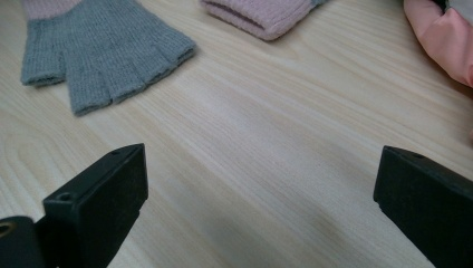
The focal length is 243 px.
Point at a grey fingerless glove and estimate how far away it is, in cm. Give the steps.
Position in the image: (106, 50)
Opposite edges: (21, 81), (169, 26)
Size in pixels = √((169 - 21)² + (81 - 26)²) = 158 px
Physical size ≈ 11.0 cm
Distance from the camera = focal length × physical size / size in pixels = 243 × 11.0 / 158 = 16.9 cm
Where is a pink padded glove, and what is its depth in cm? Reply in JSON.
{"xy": [440, 38], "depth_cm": 15.3}
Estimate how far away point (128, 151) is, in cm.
7.9
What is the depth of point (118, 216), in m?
0.069
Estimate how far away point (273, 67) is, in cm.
17.3
